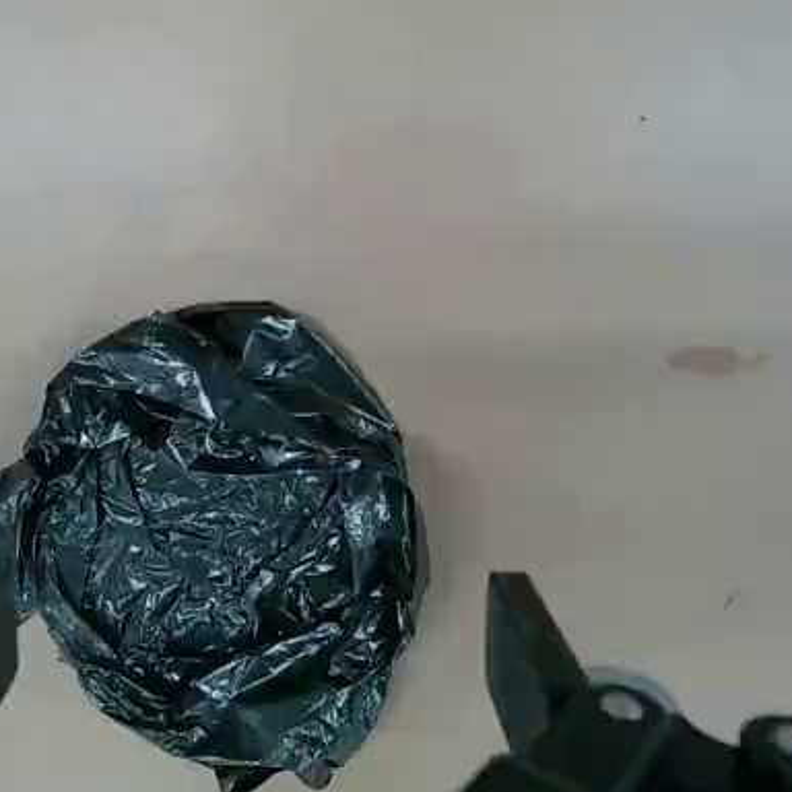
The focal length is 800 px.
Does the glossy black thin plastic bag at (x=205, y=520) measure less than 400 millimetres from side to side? Yes.
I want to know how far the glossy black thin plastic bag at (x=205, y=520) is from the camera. About 636 millimetres.
